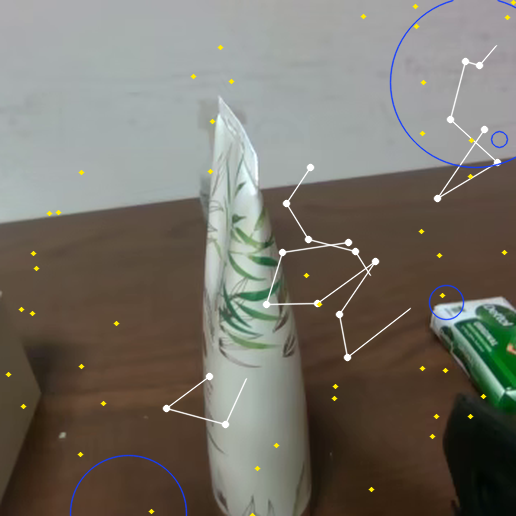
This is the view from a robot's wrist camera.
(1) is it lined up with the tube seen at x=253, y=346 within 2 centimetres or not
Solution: No
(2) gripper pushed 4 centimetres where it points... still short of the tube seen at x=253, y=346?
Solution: Yes
